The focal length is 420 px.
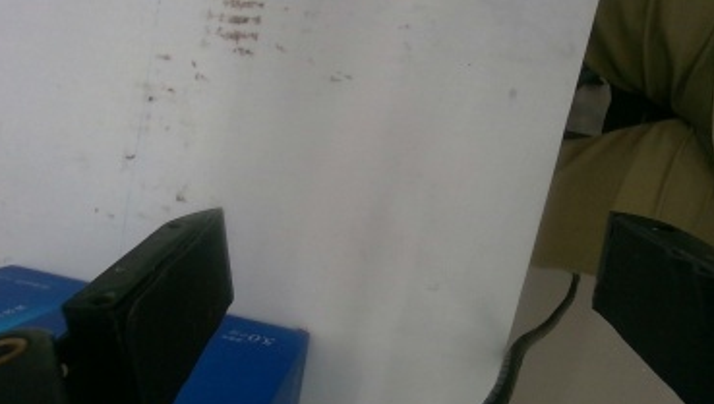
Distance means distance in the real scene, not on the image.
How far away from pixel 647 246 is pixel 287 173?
0.256m

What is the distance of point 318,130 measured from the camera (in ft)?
0.994

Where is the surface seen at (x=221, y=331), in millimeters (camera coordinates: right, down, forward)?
(-95, 91, 298)

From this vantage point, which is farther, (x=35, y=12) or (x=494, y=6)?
(x=35, y=12)

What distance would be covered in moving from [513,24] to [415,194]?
0.134m

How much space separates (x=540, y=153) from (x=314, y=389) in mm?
242

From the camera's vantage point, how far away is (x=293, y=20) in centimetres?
29.7

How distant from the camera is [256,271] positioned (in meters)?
0.318

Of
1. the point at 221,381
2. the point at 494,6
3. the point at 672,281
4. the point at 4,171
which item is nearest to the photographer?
the point at 672,281

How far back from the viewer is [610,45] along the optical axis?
41.7 cm

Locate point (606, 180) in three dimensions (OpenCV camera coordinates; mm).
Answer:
(248, -21, 407)

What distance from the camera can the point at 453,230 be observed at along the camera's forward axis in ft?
0.981

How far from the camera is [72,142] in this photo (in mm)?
324

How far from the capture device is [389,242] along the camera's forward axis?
0.305m

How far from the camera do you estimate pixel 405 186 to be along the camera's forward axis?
30.0 cm

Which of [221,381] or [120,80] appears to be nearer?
[221,381]

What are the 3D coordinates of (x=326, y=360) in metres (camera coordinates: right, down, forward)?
(-0.023, 0.120, 0.319)

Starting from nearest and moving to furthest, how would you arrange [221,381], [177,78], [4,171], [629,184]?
[221,381]
[177,78]
[4,171]
[629,184]

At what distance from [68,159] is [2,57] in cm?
9.0

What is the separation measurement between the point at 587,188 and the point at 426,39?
0.242m

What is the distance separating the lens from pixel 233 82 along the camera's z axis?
306 millimetres

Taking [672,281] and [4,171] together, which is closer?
[672,281]

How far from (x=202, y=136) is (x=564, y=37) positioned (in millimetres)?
264
